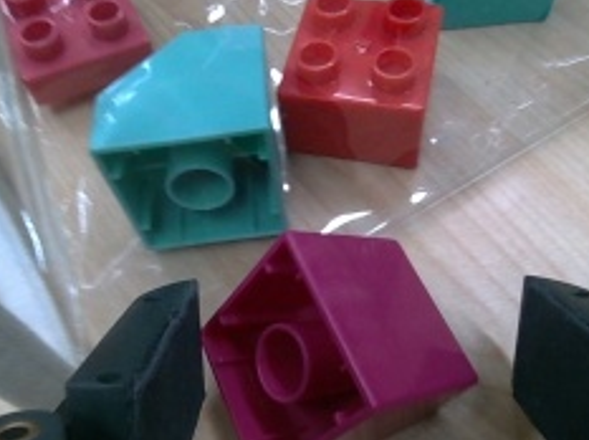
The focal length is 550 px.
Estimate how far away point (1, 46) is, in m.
0.153
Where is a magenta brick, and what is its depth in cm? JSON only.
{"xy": [342, 347], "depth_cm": 7.8}
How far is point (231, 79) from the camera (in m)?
0.099
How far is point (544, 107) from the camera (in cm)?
13.3
